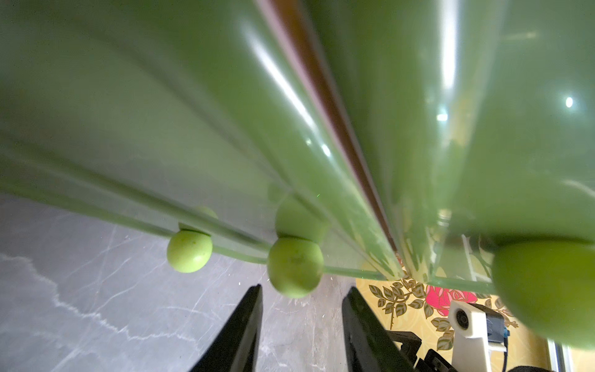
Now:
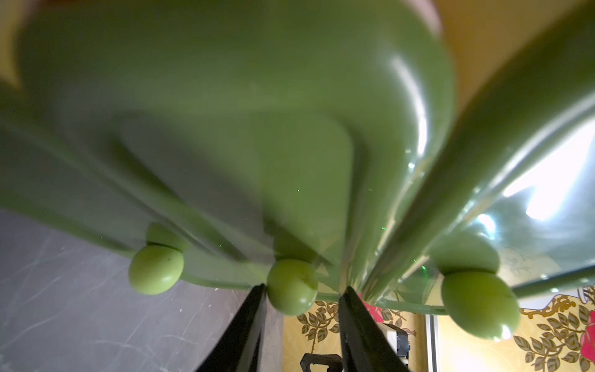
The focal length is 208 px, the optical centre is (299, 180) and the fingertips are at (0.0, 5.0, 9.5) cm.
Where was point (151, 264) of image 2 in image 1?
[179, 247]
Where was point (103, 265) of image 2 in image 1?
[161, 248]
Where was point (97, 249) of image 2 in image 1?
[153, 236]
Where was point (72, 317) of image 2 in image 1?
[145, 288]
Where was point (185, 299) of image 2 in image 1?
[242, 274]
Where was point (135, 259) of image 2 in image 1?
[170, 243]
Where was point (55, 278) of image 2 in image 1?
[125, 259]
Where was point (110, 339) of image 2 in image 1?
[179, 306]
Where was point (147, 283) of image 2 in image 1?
[181, 263]
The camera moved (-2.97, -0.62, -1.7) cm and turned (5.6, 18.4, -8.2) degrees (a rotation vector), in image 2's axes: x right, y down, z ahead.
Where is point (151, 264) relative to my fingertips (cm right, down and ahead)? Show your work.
In image 1: (179, 247)
Lens distortion: small
With the camera's turn undone = (179, 247) rotated by (-5.6, -18.4, 8.2) degrees = (41, 266)
Parallax in x = 41 - 151 = -110 px
Pixels from centre = 41 - 299 = -258 px
Depth = (focal length * move right - pixels from centre * move ahead) / parallax = (208 * (-2.97) - (-258) * (-1.7)) / (-110) = (-617.76 - 438.6) / (-110) = -1056.36 / (-110) = 9.6 cm
Right of the camera ≈ -6.9 cm
Down from the camera ≈ 3.7 cm
From the fingertips = (right, down, depth) - fingertips = (-6.9, 3.7, 9.6) - (0.0, 5.0, 9.5) = (-6.9, -1.3, 0.1) cm
Between the fingers? no
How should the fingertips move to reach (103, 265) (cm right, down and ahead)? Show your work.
In image 1: (161, 248)
Lens distortion: small
With the camera's turn undone = (161, 248) rotated by (-5.6, -18.4, 8.2) degrees = (7, 266)
Parallax in x = 7 - 103 = -96 px
Pixels from centre = 7 - 299 = -292 px
Depth = (focal length * move right - pixels from centre * move ahead) / parallax = (208 * (-2.97) - (-292) * (-1.7)) / (-96) = (-617.76 - 496.4) / (-96) = -1114.16 / (-96) = 11.6 cm
Right of the camera ≈ -11.0 cm
Down from the camera ≈ 4.4 cm
From the fingertips = (right, down, depth) - fingertips = (-11.0, 4.4, 11.6) - (0.0, 5.0, 9.5) = (-11.0, -0.6, 2.1) cm
Between the fingers? no
